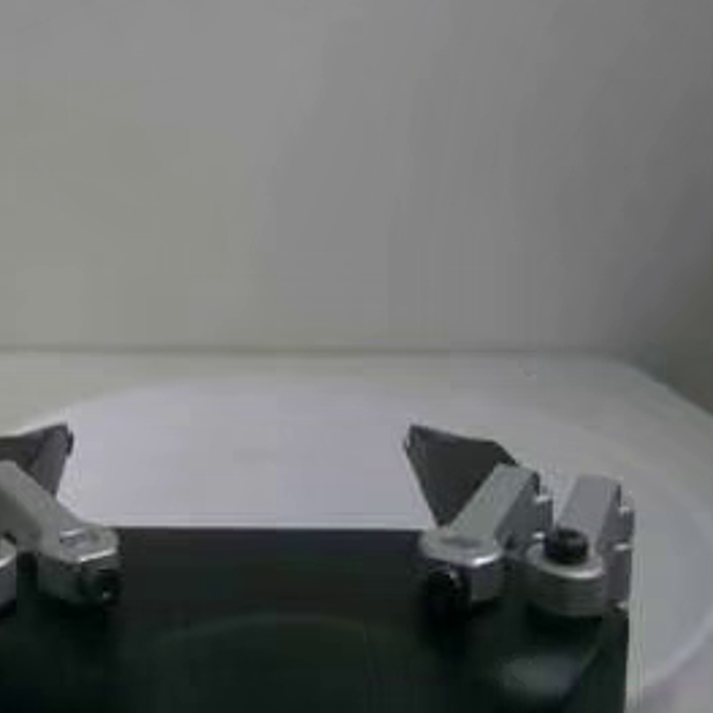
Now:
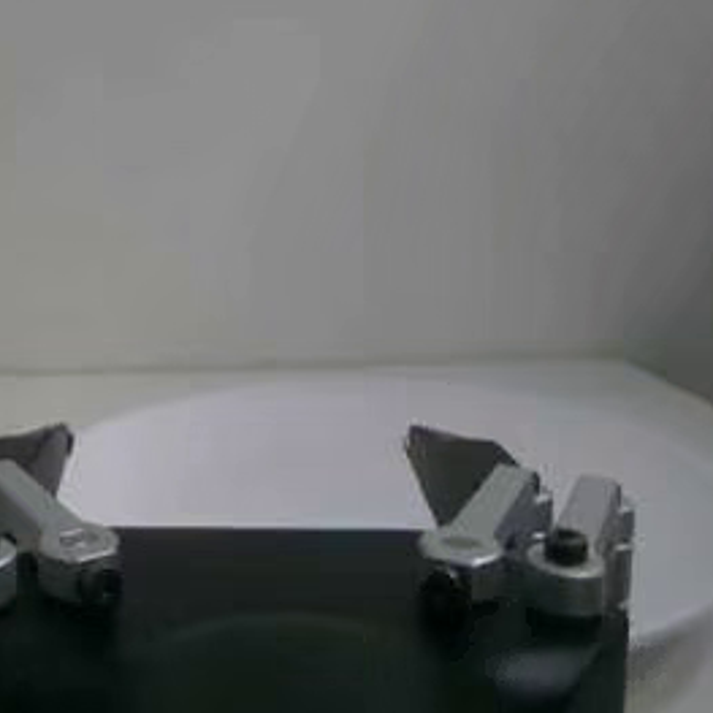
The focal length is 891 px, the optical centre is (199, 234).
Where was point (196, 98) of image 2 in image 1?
[180, 72]
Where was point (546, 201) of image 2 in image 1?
[549, 193]
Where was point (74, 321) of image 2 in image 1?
[47, 300]
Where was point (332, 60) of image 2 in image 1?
[325, 36]
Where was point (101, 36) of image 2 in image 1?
[82, 3]
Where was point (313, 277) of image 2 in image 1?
[298, 264]
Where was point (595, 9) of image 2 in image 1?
out of view
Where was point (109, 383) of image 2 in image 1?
[80, 367]
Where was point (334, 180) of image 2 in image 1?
[324, 162]
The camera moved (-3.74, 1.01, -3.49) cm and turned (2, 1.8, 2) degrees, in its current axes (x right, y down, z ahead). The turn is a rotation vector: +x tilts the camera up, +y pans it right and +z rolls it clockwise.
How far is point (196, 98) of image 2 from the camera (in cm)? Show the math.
In image 1: (180, 72)
Lens distortion: small
Corrected for the turn = (180, 72) rotated by (-2, -1.8, -2) degrees = (147, 105)
Parallax in x = 147 - 196 = -49 px
Pixels from centre = 147 - 199 = -52 px
Depth = (focal length · move right - pixels from centre · move ahead) / parallax = (891 · (-3.74) - (-52) · (-3.49)) / (-49) = (-3332.34 - 181.48) / (-49) = -3513.82 / (-49) = 71.7 cm
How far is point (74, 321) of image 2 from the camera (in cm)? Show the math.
In image 1: (47, 300)
Lens distortion: small
Corrected for the turn = (47, 300) rotated by (-2, -1.8, -2) degrees = (20, 338)
Parallax in x = 20 - 74 = -54 px
Pixels from centre = 20 - 199 = -179 px
Depth = (focal length · move right - pixels from centre · move ahead) / parallax = (891 · (-3.74) - (-179) · (-3.49)) / (-54) = (-3332.34 - 624.71) / (-54) = -3957.05 / (-54) = 73.3 cm
